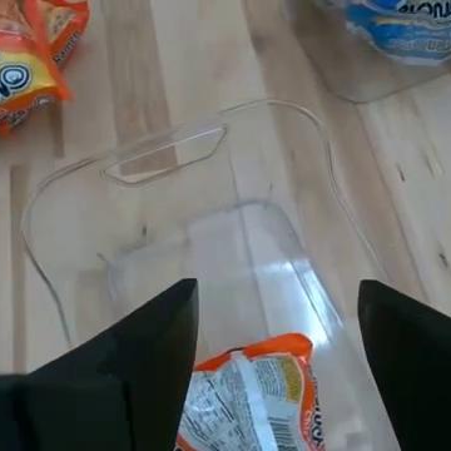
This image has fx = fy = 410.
(1) Would you say the end effector should go up or down, in its camera view, to point directly at the yellow-and-blue noodle packet?
[A] down
[B] up
Solution: B
(2) How far past the fingertips, in the pointing direction, is the yellow-and-blue noodle packet?
[A] 26.8cm
[B] 43.0cm
[C] 16.6cm
Solution: A
(3) which way to nudge the arm for the yellow-and-blue noodle packet, left or right
[A] right
[B] left
Solution: A
